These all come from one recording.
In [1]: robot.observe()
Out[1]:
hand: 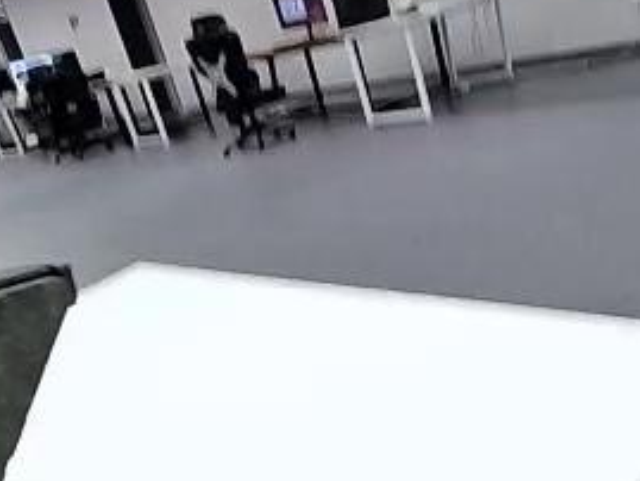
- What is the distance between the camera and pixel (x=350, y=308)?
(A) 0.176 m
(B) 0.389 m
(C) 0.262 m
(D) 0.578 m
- D
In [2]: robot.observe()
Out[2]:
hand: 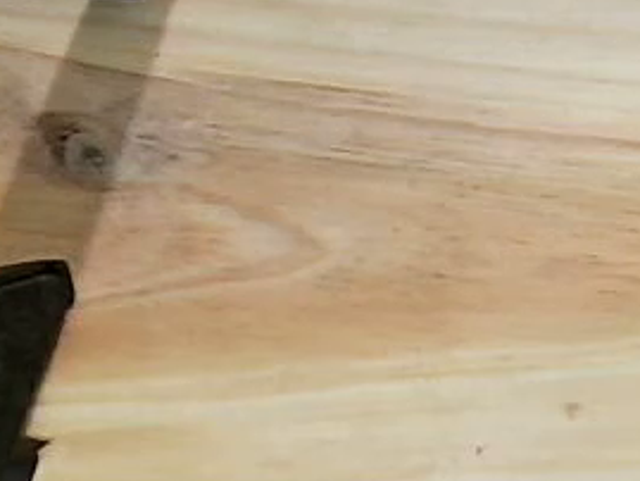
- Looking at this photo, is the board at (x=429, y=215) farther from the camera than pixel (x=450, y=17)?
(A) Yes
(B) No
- B
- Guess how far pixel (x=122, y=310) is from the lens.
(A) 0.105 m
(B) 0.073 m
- A
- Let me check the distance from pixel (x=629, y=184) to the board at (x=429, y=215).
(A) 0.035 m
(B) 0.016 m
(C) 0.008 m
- A
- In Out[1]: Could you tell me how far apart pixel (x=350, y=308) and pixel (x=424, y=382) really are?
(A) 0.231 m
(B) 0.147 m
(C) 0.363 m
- B
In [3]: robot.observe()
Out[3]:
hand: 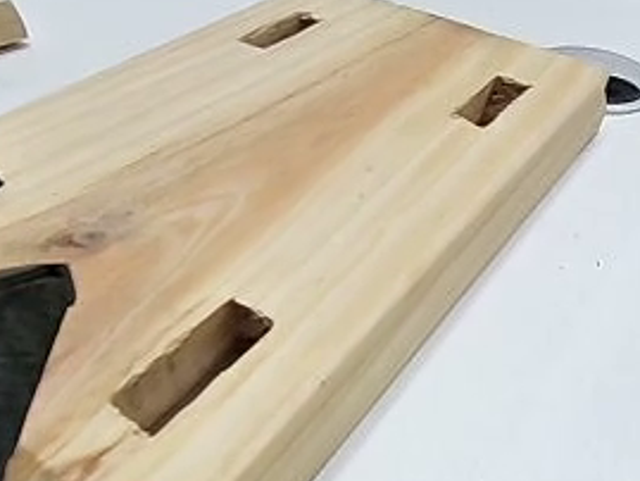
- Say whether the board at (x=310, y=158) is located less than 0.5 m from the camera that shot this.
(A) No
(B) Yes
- B
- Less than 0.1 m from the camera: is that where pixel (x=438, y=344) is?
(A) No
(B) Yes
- A
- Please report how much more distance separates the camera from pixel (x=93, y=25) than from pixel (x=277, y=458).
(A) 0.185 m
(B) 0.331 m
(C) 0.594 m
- A
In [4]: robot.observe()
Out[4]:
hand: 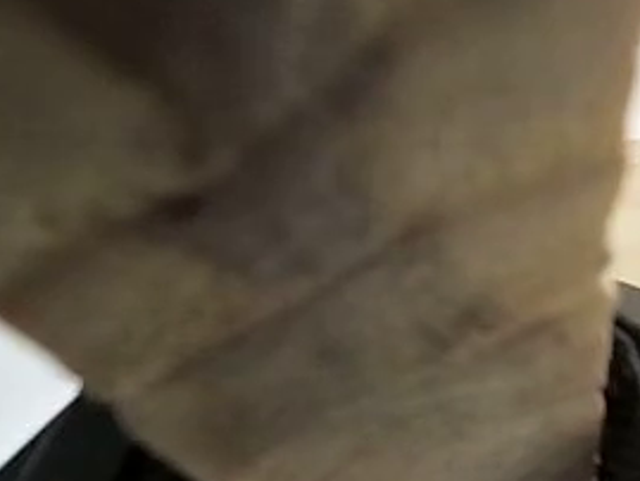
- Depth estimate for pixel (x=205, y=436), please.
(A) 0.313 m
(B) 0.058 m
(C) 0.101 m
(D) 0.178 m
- B
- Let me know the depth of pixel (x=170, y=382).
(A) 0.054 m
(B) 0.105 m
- A
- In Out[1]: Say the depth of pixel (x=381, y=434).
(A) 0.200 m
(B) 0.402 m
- B
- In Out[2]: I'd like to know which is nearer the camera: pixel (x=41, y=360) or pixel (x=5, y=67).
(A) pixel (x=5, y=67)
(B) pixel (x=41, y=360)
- B
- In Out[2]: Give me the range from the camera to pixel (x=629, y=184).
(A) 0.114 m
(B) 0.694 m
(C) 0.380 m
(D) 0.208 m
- A
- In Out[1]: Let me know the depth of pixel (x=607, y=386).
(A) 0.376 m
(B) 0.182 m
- A
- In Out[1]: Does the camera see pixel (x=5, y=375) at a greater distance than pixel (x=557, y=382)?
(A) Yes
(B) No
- B
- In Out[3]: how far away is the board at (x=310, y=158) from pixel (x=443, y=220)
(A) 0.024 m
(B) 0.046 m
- B
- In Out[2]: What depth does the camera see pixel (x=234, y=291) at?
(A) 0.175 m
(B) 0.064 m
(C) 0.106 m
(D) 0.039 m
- C
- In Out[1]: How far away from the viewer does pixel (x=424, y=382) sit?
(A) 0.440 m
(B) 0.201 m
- A
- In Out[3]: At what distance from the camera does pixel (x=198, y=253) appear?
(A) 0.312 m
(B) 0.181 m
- B
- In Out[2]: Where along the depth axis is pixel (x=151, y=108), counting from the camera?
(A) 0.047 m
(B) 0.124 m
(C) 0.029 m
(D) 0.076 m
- B
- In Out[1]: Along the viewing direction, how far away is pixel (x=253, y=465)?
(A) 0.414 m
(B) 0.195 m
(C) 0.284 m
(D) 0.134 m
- A
